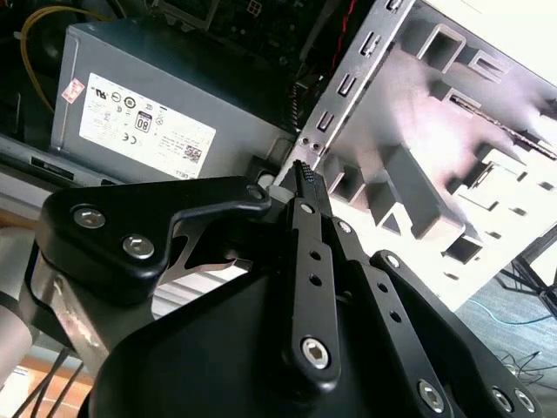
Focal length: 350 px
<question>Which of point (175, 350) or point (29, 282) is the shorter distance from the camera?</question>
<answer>point (175, 350)</answer>
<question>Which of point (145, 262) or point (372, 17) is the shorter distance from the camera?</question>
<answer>point (145, 262)</answer>
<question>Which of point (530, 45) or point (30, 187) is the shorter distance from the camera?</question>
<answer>point (530, 45)</answer>
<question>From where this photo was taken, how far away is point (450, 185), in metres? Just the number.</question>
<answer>0.392</answer>
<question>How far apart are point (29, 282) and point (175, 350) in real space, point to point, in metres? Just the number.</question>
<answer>0.052</answer>
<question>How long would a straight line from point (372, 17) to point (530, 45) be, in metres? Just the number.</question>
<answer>0.253</answer>
